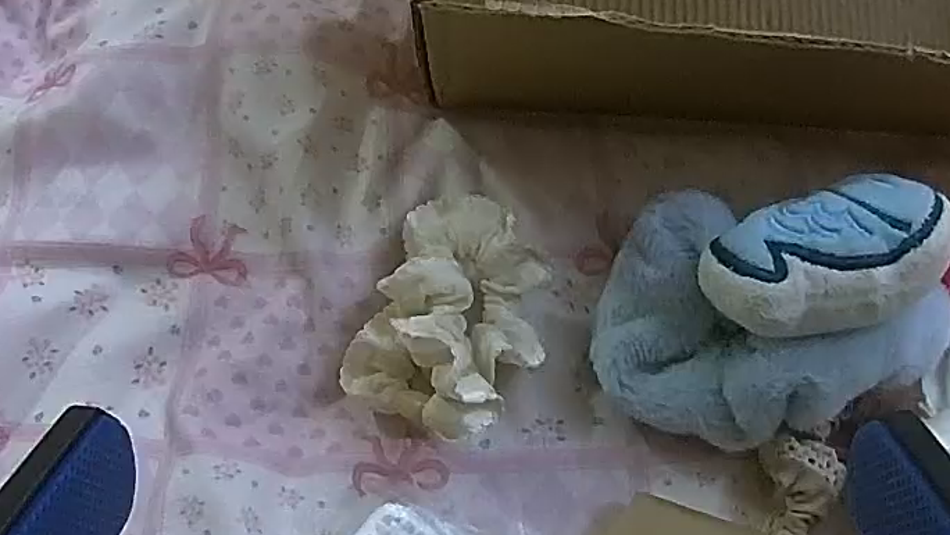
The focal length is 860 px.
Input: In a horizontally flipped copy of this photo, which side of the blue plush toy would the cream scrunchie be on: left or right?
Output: Right
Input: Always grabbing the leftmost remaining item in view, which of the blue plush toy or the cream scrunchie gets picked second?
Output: The blue plush toy
